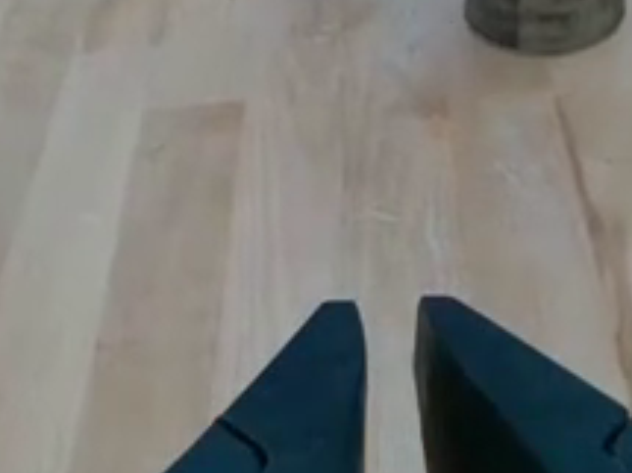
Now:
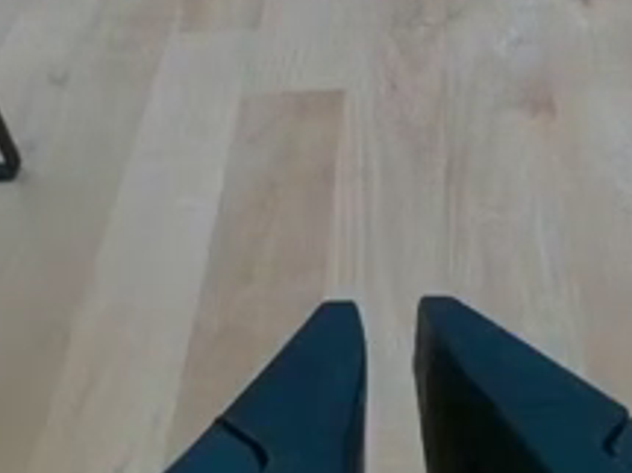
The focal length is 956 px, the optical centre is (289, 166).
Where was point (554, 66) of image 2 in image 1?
[445, 70]
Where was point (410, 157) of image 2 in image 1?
[307, 165]
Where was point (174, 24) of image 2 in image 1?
[77, 45]
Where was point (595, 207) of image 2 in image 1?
[484, 204]
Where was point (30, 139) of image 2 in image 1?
out of view
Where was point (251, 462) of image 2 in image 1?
on the gripper
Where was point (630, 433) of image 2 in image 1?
on the gripper
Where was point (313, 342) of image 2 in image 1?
on the gripper
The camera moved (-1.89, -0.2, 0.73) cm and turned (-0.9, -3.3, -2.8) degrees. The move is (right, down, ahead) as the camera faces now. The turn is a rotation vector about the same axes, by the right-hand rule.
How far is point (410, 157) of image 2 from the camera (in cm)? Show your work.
Match in image 1: (307, 165)
Lens distortion: small
Without the rotation = (307, 165) rotated by (0.9, 3.3, 2.8) degrees = (363, 152)
Shift in x = 363 - 410 = -47 px
Pixels from centre = 363 - 289 = 74 px
Depth = (focal length × move right - pixels from centre × move ahead) / shift = (956 × (-1.89) - 74 × 0.73) / (-47) = (-1806.84 - 54.02) / (-47) = -1860.86 / (-47) = 39.6 cm
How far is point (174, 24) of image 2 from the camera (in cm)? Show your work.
Match in image 1: (77, 45)
Lens distortion: small
Without the rotation = (77, 45) rotated by (0.9, 3.3, 2.8) degrees = (140, 22)
Shift in x = 140 - 174 = -34 px
Pixels from centre = 140 - 289 = -149 px
Depth = (focal length × move right - pixels from centre × move ahead) / shift = (956 × (-1.89) - (-149) × 0.73) / (-34) = (-1806.84 - (-108.77)) / (-34) = -1698.07 / (-34) = 49.9 cm
